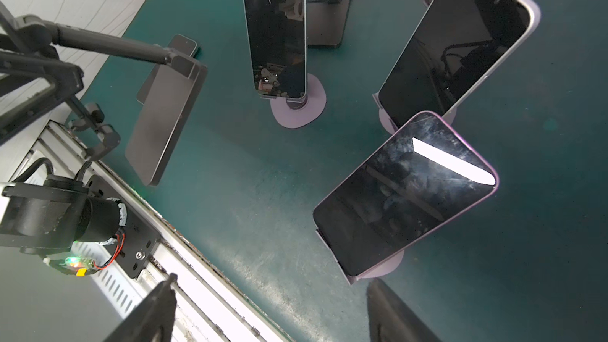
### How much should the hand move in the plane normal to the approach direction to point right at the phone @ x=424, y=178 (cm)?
right: 11.9 centimetres; down: 2.0 centimetres

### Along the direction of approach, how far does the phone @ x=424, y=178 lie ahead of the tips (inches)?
about 4.0 inches

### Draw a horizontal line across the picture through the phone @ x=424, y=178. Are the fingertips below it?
yes

